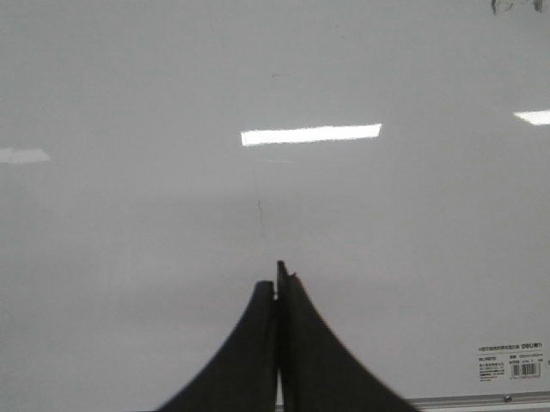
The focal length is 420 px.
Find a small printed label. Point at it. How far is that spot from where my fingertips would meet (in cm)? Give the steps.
Where the fingertips would meet: pixel (283, 312), depth ~ 11.7 cm
Small printed label: pixel (520, 360), depth ~ 32.7 cm
Ahead = object depth - fingertip depth = 32.7 - 11.7 = 21.0 cm
Right of the fingertips ~ 18.7 cm
Down from the fingertips ~ 9.5 cm
Straight-line distance = sqrt(ahead**2 + right**2 + down**2) = sqrt(21.0**2 + 18.7**2 + 9.5**2) = 29.7 cm
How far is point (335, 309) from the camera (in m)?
0.323
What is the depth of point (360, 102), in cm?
31.0
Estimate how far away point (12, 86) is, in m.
0.320
